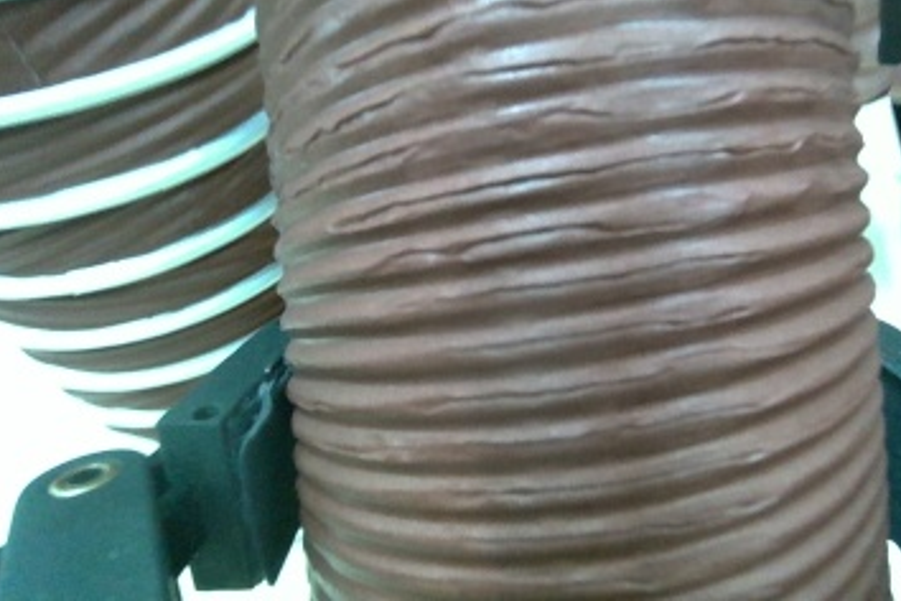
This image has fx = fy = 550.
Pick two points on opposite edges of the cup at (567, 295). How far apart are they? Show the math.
Actual size ~ 6.9 cm
Edges: (283, 295), (871, 295)
Apparent size = 871 - 283 = 588 px
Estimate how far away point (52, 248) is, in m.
0.09
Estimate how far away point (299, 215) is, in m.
0.07
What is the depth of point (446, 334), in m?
0.06
